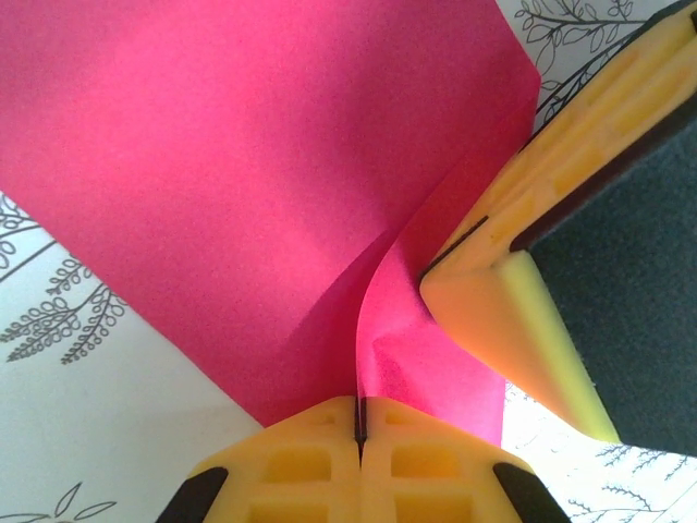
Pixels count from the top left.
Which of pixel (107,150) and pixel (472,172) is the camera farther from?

pixel (472,172)

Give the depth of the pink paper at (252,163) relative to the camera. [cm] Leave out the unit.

8.0

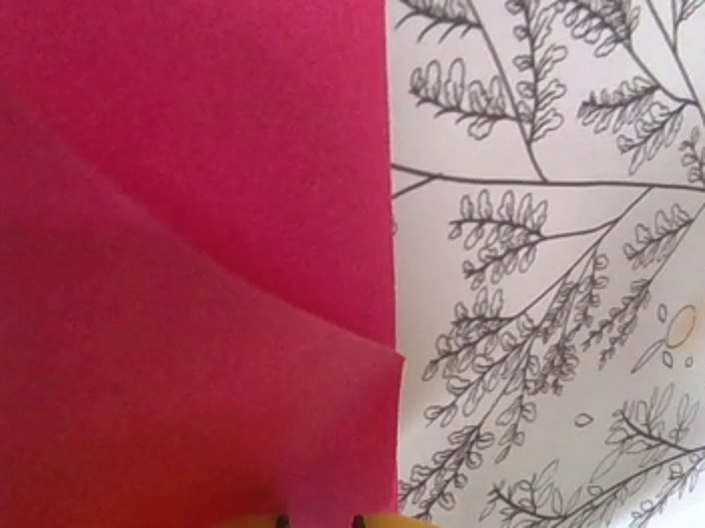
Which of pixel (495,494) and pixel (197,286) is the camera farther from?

pixel (495,494)

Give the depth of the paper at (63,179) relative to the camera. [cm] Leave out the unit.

6.6

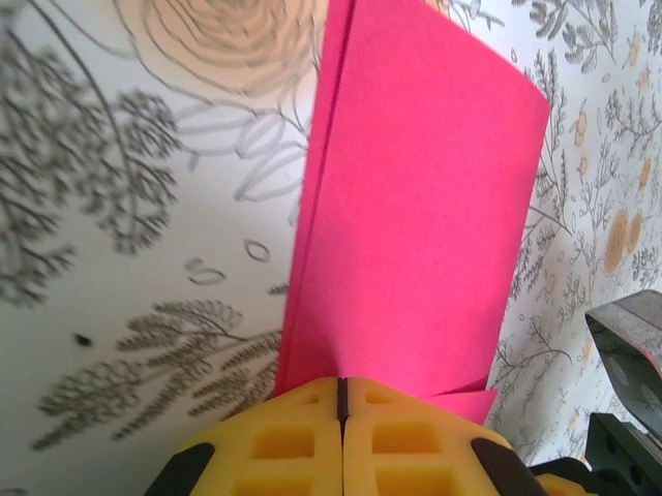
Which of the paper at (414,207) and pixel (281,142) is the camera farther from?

paper at (414,207)

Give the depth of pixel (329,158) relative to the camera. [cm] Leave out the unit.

8.1

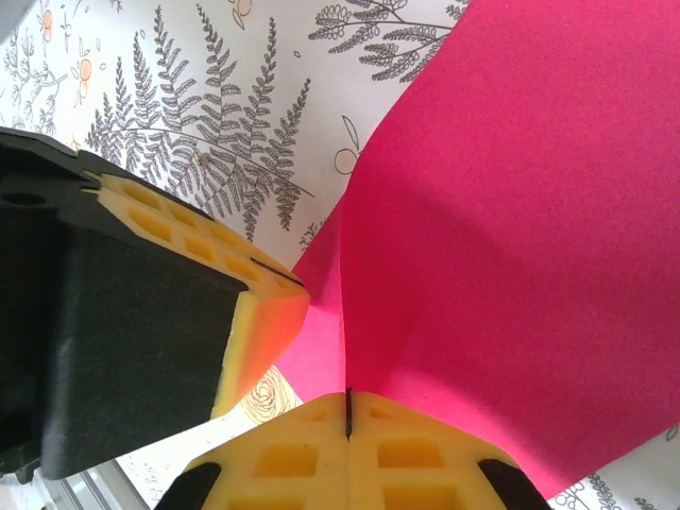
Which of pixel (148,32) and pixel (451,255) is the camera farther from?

pixel (148,32)

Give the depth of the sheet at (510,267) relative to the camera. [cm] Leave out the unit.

10.0

